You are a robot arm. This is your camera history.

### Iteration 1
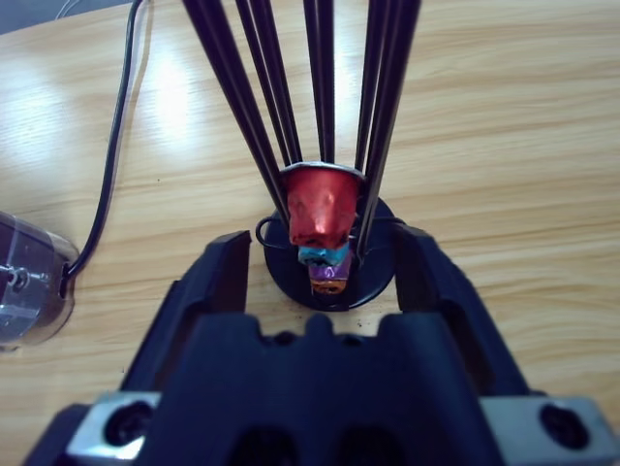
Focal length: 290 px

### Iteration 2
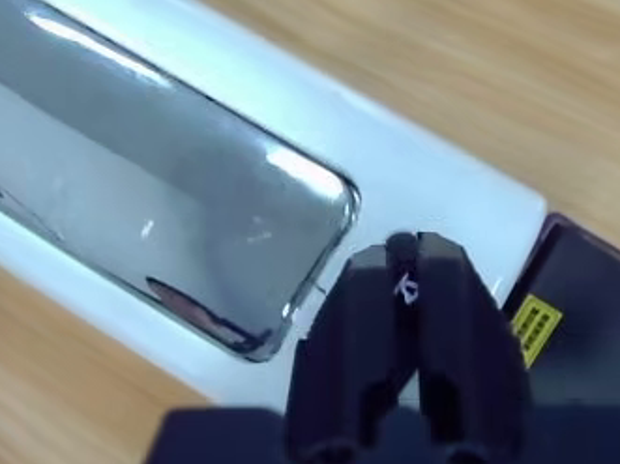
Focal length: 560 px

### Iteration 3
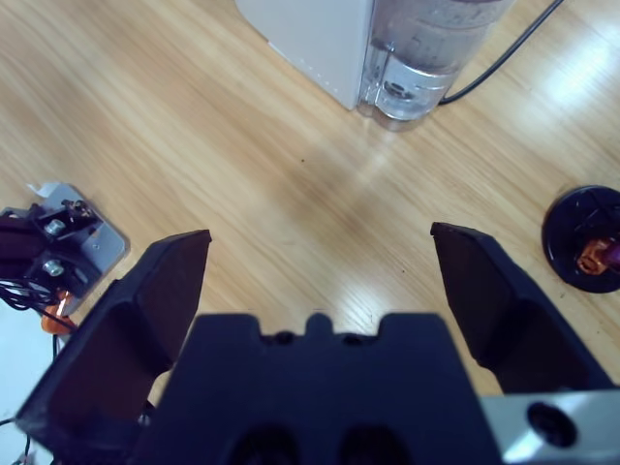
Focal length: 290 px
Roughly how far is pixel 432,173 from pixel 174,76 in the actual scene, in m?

Around 0.311 meters.

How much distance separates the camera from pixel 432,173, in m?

Around 0.308 meters.

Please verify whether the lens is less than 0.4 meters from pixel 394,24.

Yep.

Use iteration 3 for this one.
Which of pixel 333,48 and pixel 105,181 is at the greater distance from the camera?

Pixel 105,181.

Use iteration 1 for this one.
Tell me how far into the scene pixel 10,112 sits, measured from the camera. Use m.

Around 0.311 meters.

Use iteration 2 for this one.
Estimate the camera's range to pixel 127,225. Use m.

Around 0.140 meters.

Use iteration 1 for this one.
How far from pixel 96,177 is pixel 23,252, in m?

Around 0.101 meters.

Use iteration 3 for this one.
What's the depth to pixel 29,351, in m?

Around 0.318 meters.

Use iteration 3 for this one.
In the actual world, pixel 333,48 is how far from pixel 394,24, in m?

Around 0.071 meters.

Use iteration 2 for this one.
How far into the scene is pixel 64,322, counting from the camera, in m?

Around 0.394 meters.

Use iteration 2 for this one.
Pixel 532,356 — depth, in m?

Around 0.162 meters.

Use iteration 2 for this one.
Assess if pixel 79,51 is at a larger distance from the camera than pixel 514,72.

Nope.

